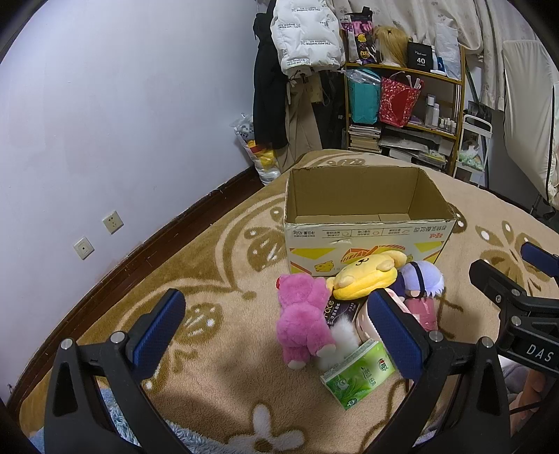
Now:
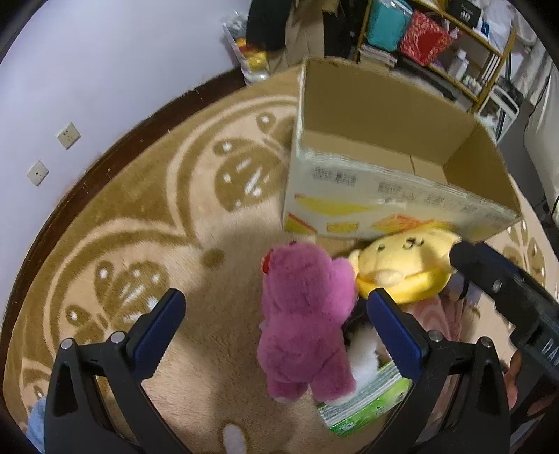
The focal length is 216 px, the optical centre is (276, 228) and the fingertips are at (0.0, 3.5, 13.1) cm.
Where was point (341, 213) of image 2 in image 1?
[318, 256]
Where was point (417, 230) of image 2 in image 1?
[368, 255]
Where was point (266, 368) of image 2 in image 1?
[280, 338]
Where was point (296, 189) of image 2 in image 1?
[289, 245]
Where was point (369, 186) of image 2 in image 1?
[321, 234]
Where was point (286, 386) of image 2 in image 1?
[293, 350]
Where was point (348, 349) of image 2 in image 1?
[332, 327]
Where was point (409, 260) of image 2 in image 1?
[359, 270]
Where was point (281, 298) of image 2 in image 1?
[286, 297]
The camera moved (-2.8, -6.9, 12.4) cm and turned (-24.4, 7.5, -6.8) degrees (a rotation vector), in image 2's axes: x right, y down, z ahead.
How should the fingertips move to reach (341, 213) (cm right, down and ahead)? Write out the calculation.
Same point in image 1: (318, 256)
Lens distortion: small
Corrected for the turn = (318, 256) rotated by (24.4, -7.5, 6.8) degrees = (292, 166)
Parallax in x = 292 − 341 = -49 px
Pixels from centre = 292 − 276 = 16 px
Depth = (focal length × move right − pixels from centre × move ahead) ÷ parallax = (216 × (-2.8) − 16 × 12.4) ÷ (-49) = (-604.8 − 198.4) ÷ (-49) = -803.2 ÷ (-49) = 16.4 cm
Right of the camera ≈ 5.1 cm
Down from the camera ≈ -1.1 cm
Offset = (right, down, depth) − fingertips = (5.1, -1.1, 16.4) − (0.0, 3.5, 13.1) = (5.1, -4.6, 3.3) cm
Between the fingers? no
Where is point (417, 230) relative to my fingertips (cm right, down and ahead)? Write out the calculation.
Same point in image 1: (368, 255)
Lens distortion: too large to triangulate
Estimated depth ≈ 15.0 cm
Right of the camera ≈ 11.5 cm
Down from the camera ≈ 0.2 cm
Offset = (right, down, depth) − fingertips = (11.5, 0.2, 15.0) − (0.0, 3.5, 13.1) = (11.5, -3.3, 1.9) cm
Between the fingers? no
